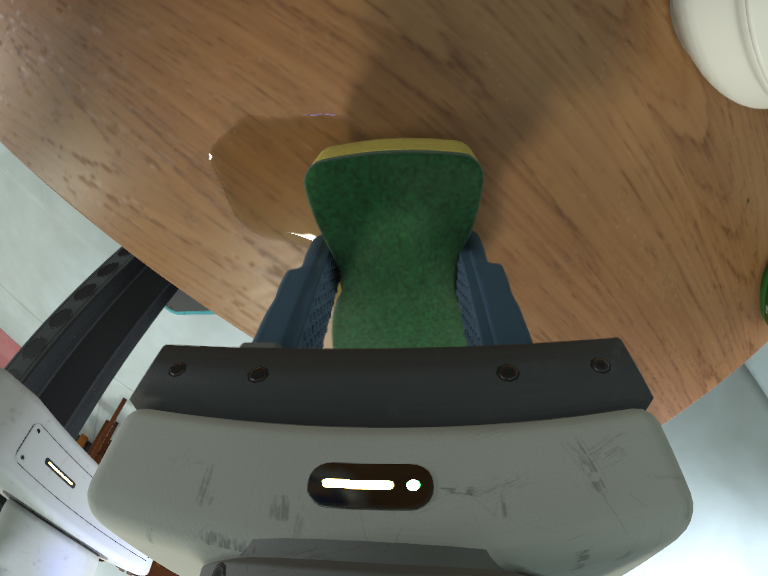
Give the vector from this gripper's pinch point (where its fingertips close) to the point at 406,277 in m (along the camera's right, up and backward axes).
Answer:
(0.004, -0.012, 0.015)

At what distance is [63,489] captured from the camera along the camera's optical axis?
0.24 meters

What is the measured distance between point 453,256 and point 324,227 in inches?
1.94

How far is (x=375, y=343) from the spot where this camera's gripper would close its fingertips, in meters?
0.04

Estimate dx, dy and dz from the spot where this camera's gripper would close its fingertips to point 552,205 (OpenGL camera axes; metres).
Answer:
(0.084, 0.028, -0.020)

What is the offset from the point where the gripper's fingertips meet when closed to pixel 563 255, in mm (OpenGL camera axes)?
(98, 3, -37)

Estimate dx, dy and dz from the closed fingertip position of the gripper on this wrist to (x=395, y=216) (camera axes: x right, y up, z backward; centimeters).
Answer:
(-0.1, 1.0, 2.9)

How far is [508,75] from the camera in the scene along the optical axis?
0.15m

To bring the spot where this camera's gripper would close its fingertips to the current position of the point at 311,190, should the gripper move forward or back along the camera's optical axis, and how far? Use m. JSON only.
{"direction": "back", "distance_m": 0.034}

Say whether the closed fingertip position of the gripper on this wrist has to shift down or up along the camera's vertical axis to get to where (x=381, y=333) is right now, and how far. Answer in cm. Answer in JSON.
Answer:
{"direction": "down", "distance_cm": 3.6}

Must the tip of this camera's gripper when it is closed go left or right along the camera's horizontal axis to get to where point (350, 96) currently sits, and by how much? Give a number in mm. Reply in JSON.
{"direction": "left", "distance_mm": 21}

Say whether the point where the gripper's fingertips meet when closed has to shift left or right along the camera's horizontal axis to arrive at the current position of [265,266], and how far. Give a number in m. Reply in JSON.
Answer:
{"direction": "left", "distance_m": 0.075}

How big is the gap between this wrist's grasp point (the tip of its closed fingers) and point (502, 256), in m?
0.07

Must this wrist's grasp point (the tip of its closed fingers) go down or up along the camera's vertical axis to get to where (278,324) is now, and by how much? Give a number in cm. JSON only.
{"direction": "down", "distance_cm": 2.6}

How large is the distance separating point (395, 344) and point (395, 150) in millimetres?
85

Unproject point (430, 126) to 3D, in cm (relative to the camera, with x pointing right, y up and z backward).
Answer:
(2.2, 7.6, -16.6)

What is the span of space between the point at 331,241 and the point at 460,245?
48mm

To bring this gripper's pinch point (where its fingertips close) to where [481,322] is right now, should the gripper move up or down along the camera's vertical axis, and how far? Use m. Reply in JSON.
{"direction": "down", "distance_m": 0.025}

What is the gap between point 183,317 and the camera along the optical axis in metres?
1.34

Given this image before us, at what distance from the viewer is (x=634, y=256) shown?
7.72 inches
